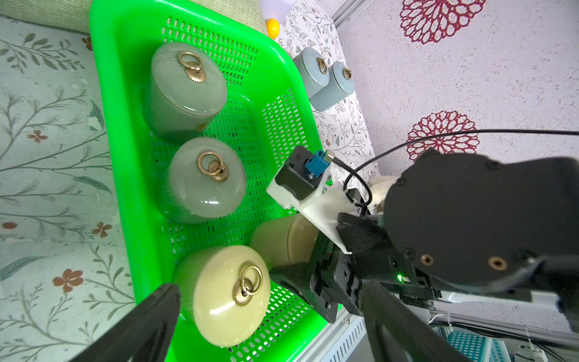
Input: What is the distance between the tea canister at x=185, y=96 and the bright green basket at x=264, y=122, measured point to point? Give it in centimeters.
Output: Roughly 18.8 cm.
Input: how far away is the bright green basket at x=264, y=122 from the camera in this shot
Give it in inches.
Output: Roughly 14.6 in.
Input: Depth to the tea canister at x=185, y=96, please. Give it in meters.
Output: Roughly 0.196 m.
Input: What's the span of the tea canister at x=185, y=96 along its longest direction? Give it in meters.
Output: Roughly 0.106 m.
